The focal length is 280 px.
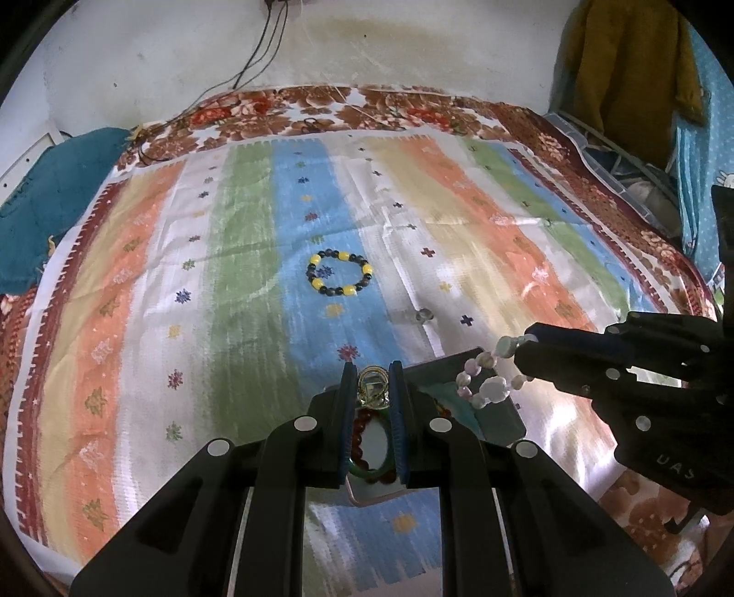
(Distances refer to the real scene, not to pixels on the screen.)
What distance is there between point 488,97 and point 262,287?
117.4cm

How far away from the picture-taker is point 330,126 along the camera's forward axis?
0.650 meters

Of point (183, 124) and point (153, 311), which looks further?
point (183, 124)

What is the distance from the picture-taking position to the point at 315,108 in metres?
0.694

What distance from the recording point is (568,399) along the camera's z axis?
26.3 cm

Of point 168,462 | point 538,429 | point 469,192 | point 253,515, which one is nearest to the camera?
point 253,515

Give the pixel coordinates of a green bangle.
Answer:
(361, 471)

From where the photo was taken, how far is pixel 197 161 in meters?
0.505

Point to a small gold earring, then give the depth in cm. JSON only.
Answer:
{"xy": [371, 388], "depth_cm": 12.2}

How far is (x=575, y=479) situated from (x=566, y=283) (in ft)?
1.041

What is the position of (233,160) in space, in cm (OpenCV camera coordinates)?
(-30.5, -31.5, 50.9)

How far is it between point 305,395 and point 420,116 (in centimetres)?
85.1

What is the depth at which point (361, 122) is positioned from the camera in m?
0.680

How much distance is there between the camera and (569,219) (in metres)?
0.543

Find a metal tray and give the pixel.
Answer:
(497, 425)

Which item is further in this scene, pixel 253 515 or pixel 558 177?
pixel 558 177

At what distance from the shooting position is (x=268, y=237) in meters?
0.379

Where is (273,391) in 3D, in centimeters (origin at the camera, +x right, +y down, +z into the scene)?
(-9.4, 8.4, 24.7)

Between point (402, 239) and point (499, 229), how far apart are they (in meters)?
0.193

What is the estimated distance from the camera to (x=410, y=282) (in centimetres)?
34.9
